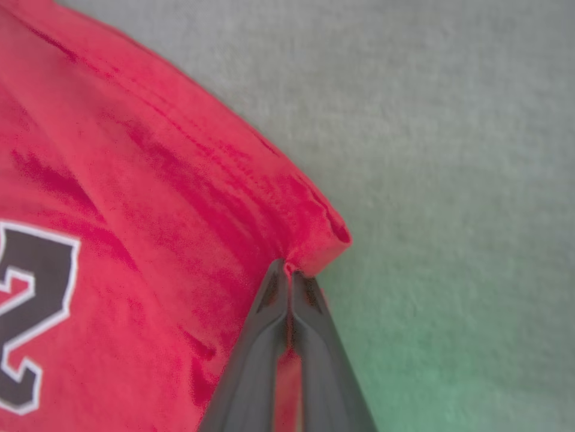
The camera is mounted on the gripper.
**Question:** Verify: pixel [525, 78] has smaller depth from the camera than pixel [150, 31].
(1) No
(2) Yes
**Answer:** 2

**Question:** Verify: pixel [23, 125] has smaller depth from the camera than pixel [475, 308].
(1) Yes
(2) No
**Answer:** 2

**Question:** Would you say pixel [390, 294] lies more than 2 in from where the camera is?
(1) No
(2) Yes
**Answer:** 2

